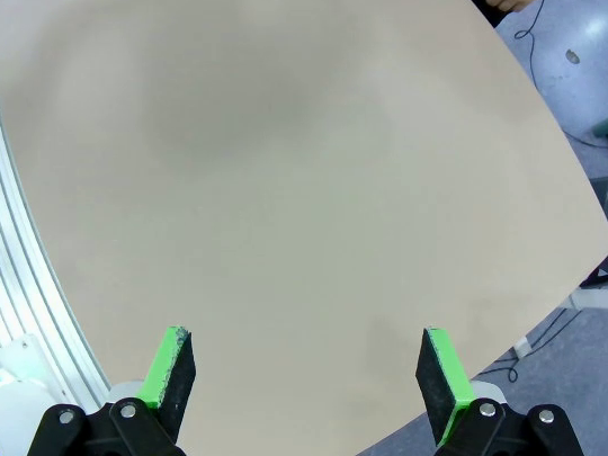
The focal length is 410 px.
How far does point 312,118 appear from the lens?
16.11 inches

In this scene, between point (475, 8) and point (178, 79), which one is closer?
point (178, 79)

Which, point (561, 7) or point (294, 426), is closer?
point (294, 426)

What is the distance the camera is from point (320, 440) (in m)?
0.37

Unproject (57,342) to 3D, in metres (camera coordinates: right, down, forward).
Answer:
(-0.352, 0.165, 0.492)

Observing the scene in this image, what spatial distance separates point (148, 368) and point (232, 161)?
0.734ft

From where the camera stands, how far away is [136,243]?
379 millimetres

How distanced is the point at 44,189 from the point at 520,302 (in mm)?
537

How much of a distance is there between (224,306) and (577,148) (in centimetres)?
168.6

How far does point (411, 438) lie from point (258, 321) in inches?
44.17

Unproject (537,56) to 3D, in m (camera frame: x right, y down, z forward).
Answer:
(1.039, -0.756, 1.480)

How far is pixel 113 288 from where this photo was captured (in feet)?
1.22

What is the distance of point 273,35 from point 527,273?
0.39 meters

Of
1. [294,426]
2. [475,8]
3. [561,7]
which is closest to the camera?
[294,426]

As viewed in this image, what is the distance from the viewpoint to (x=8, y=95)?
388 millimetres

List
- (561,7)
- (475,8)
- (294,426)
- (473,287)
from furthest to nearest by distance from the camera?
(561,7)
(475,8)
(473,287)
(294,426)

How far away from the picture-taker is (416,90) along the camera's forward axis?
1.387ft

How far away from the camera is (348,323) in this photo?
15.17 inches

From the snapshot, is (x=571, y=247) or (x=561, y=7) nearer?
(x=571, y=247)

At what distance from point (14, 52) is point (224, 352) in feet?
1.51

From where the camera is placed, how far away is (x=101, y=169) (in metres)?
0.39

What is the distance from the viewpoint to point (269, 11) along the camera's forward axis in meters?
0.42

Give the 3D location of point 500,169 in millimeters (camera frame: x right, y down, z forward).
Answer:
(222, -66, 419)
